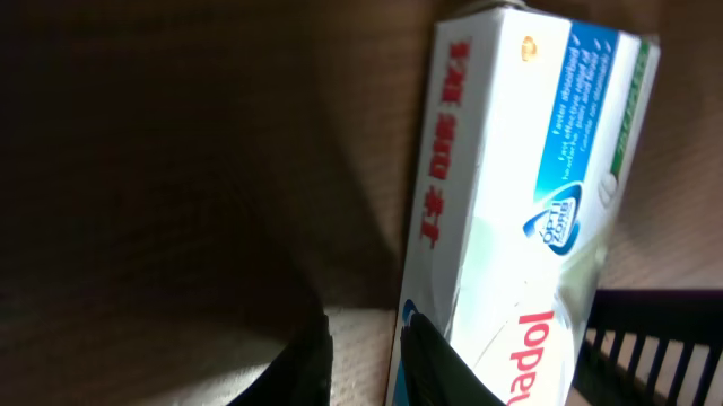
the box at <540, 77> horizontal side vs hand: right
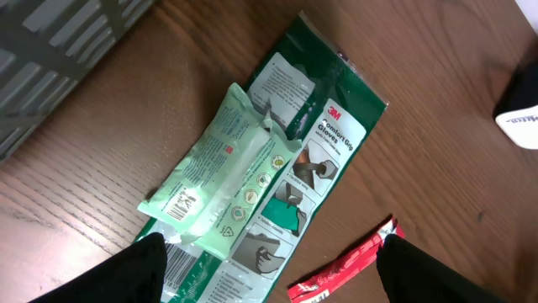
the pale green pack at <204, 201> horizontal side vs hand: left
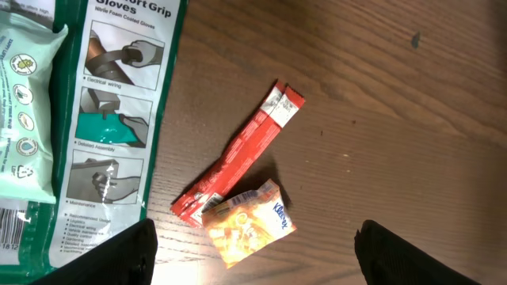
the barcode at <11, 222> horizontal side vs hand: left
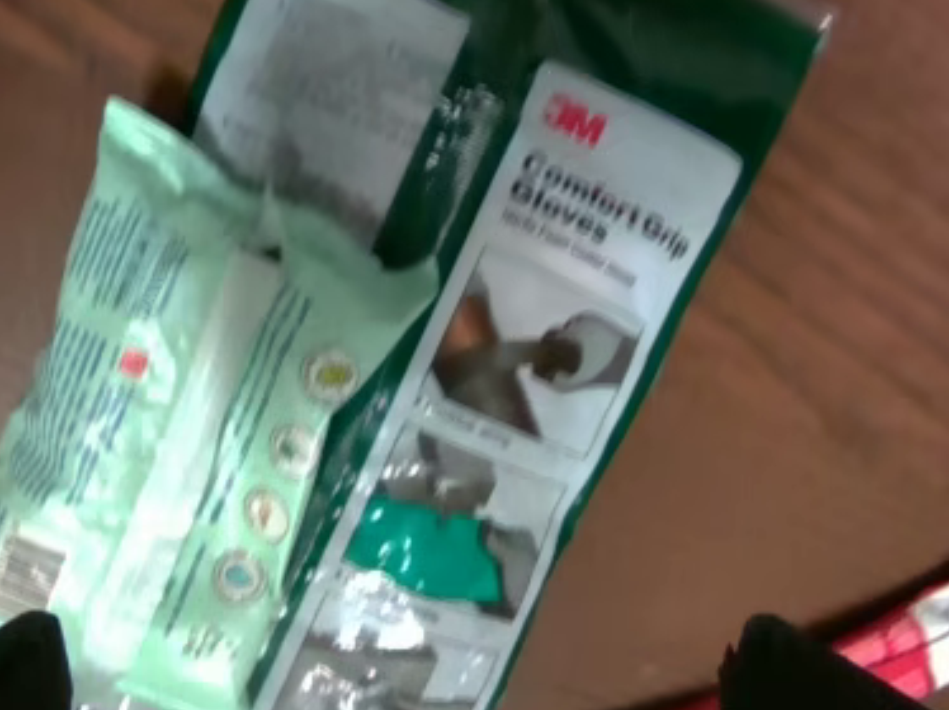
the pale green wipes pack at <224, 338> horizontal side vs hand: left
